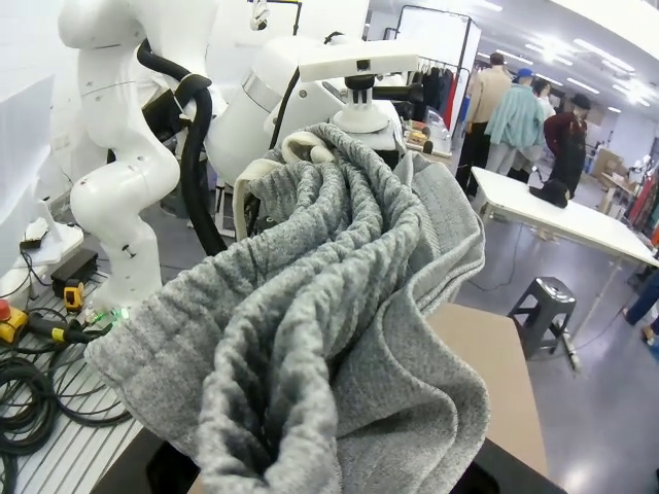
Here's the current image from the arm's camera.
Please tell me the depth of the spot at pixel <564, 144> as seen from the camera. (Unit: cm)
311.3 cm
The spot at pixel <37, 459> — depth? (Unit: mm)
443 mm
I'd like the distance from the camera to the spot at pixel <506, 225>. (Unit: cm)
378.9 cm
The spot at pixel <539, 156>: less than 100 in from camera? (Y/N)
N
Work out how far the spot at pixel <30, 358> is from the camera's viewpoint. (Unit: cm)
60.2 cm
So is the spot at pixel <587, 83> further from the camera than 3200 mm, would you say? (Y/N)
Y
